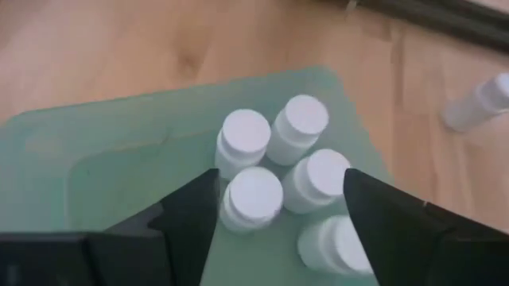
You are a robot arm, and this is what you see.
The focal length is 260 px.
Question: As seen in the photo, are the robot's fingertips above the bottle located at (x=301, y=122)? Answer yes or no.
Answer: No.

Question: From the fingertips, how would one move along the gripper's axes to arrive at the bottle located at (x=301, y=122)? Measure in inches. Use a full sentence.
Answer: The arm brings its fingertips to the bottle located at (x=301, y=122) by translating the gripper 1.0 in to the right, 0.0 in up and 3.8 in forward.

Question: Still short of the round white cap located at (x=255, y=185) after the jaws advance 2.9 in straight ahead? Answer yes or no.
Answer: no

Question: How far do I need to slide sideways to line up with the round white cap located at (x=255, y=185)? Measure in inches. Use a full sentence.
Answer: To line the gripper up with the round white cap located at (x=255, y=185), it needs to move 0.4 in to the left.

